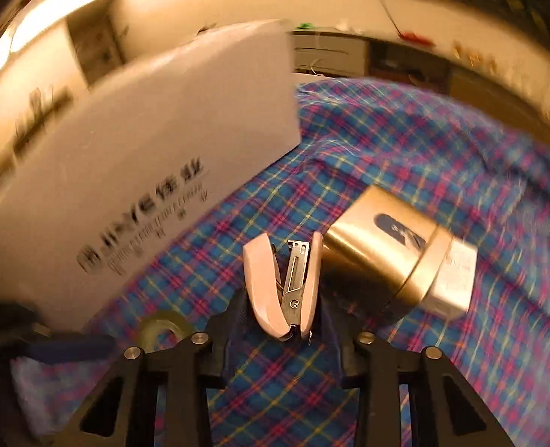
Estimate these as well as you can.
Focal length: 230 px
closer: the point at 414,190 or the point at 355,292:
the point at 355,292
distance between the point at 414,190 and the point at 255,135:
12.2 centimetres
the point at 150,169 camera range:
11.7 centimetres
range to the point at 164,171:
12.5 centimetres
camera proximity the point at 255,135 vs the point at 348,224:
the point at 348,224
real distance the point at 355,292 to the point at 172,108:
13.4 centimetres
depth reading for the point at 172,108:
10.4 centimetres
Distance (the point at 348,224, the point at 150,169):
11.0 centimetres
